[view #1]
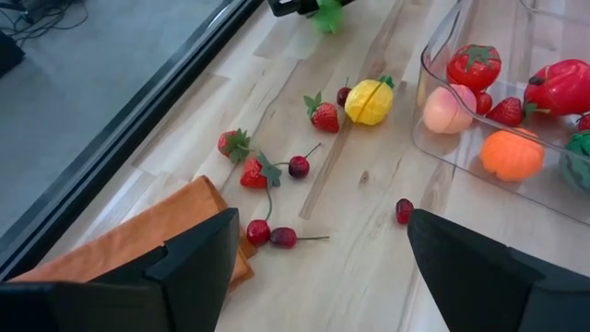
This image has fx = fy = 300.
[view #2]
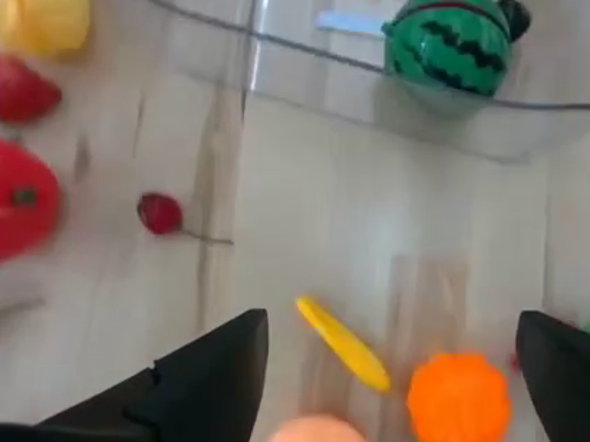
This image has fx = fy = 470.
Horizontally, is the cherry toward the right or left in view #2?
Left
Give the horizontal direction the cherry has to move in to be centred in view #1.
Left
